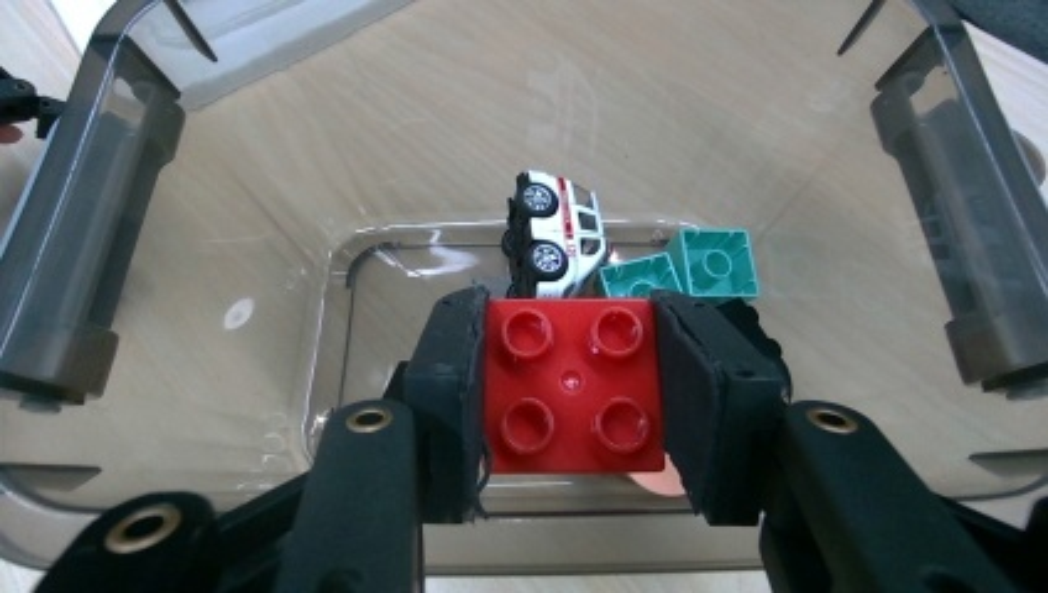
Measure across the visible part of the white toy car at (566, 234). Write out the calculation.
True span ≈ 4.2 cm
Edges: (505, 234), (601, 234)
Span in pixels = 601 - 505 = 96 px
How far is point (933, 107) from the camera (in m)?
0.146
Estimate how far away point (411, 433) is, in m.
0.068
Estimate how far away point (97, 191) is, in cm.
13.7
